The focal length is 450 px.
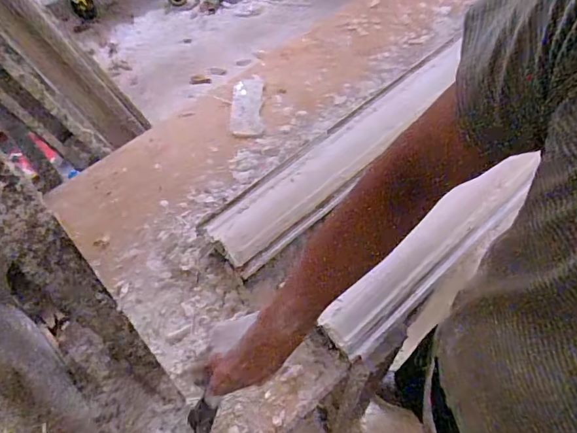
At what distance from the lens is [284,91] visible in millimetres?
972

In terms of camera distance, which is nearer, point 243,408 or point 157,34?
point 243,408

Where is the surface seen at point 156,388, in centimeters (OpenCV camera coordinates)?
(-39.9, 52.2, 137.6)

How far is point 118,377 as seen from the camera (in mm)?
1346

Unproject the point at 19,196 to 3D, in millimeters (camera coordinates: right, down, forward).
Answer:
(-446, -33, 752)

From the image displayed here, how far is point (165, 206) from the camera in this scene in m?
0.816

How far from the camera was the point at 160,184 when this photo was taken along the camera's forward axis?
2.728ft

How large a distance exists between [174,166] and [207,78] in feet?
4.758

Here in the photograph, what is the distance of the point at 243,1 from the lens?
251.4 cm

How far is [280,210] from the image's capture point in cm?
73.4

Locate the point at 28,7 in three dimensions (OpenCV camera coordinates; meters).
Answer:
(-0.507, -0.407, 0.886)

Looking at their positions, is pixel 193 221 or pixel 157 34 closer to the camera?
pixel 193 221

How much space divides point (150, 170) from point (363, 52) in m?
0.552

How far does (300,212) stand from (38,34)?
2.026 feet

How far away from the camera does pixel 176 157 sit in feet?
2.827

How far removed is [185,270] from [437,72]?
1.988 ft

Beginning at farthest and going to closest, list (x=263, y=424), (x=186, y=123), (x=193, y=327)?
1. (x=186, y=123)
2. (x=193, y=327)
3. (x=263, y=424)

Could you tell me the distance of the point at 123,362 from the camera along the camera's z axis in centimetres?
138.2

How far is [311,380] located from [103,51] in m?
2.294

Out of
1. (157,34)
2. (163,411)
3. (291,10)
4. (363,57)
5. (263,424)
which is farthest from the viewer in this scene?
(291,10)

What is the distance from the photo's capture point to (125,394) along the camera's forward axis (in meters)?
1.322

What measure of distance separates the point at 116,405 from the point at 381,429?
0.769 metres

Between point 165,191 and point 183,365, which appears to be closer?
point 183,365
